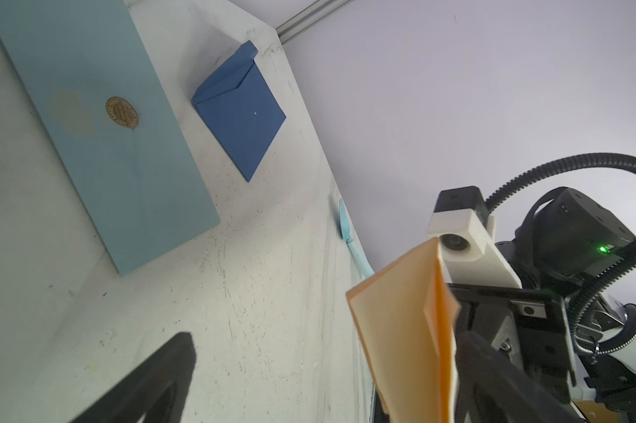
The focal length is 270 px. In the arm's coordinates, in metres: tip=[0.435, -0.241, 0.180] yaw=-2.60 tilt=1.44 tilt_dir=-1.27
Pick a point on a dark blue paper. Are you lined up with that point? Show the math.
Dark blue paper: pixel (239, 109)
Going straight down, the gripper lands at: (79, 405)
Gap right in the image ~ -0.001 m
Gap up in the image ~ 0.328 m
Image right, in the arm's axes = (cos(yaw), sin(yaw)) = (cos(-2.60), sin(-2.60)) = (-0.857, -0.516)
Image up, in the arm's axes = (-sin(yaw), cos(yaw)) = (0.516, -0.857)
Move = gap right * image right + gap up * image up = -0.001 * (-0.857, -0.516) + 0.328 * (0.516, -0.857) = (0.170, -0.281) m
New position = tip + move = (0.435, -0.241) + (0.170, -0.281) = (0.605, -0.522) m
Distance to move = sqrt(0.170**2 + (-0.281)**2) = 0.328 m
Lined up (within 0.02 m)? 0.328 >= 0.02, so no
